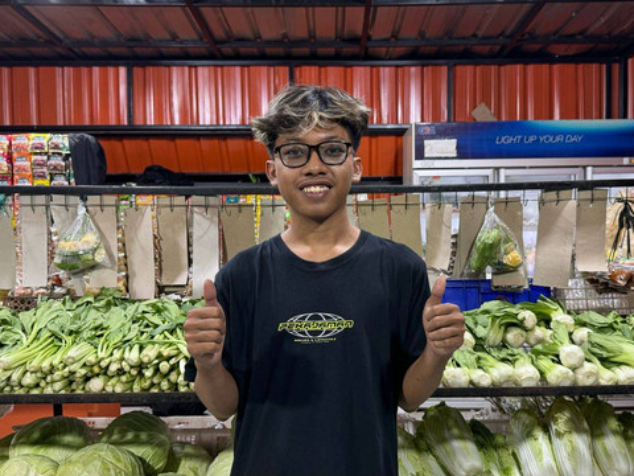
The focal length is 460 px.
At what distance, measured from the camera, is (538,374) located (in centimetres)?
195

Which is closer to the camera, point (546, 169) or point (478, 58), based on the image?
point (546, 169)

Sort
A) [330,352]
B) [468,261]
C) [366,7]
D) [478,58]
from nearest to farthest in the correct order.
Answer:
[330,352], [468,261], [366,7], [478,58]

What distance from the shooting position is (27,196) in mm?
2399

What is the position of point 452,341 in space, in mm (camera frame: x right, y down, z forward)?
(375, 287, 1252)

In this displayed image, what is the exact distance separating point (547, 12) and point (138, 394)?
5.36 m

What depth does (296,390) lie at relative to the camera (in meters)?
1.41

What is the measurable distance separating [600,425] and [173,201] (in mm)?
2411

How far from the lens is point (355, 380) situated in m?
1.39

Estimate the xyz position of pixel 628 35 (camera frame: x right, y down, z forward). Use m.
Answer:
(3.81, -2.48, 5.40)

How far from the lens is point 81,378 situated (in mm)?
2073

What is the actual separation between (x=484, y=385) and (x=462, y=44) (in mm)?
4880

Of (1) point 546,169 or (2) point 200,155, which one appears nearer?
(1) point 546,169

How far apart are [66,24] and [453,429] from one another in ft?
19.0

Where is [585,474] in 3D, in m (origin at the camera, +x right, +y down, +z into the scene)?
(1.27, 1.12, 2.10)

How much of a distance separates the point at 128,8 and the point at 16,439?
4.33 m

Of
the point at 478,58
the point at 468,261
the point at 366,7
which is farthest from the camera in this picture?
the point at 478,58

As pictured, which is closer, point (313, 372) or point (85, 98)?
point (313, 372)

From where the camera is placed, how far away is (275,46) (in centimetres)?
584

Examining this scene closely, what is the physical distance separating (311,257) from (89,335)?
1.32 m

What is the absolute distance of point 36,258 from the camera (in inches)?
92.5

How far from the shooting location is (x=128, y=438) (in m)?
2.37

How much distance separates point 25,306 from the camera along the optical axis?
304 centimetres
